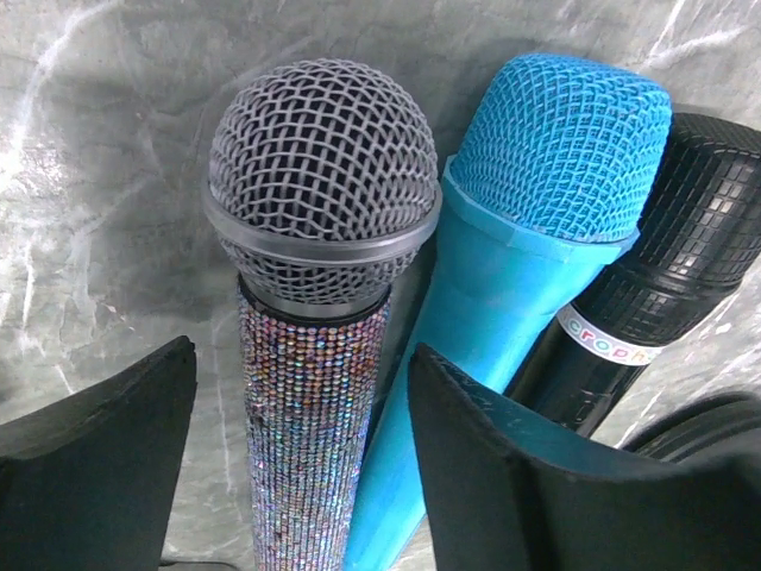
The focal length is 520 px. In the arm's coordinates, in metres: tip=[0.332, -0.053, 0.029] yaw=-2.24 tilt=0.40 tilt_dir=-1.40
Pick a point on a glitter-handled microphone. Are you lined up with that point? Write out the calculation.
Glitter-handled microphone: at (314, 345)
Going straight down, the gripper lands at: (302, 348)
Gap right in the image ~ -0.003 m
Gap up in the image ~ 0.025 m
Image right, in the arm's axes = (cos(yaw), sin(yaw)) = (cos(-2.24), sin(-2.24)) = (-0.620, -0.784)
Image up, in the arm's axes = (-sin(yaw), cos(yaw)) = (0.784, -0.620)
Move = gap right * image right + gap up * image up = -0.003 * (-0.620, -0.784) + 0.025 * (0.784, -0.620) = (0.021, -0.013) m
New position = tip + move = (0.332, -0.053) + (0.021, -0.013) = (0.353, -0.066) m
Length of the move = sqrt(0.021**2 + (-0.013)**2) = 0.025 m
Lined up (within 0.02 m)? 0.025 >= 0.02, so no
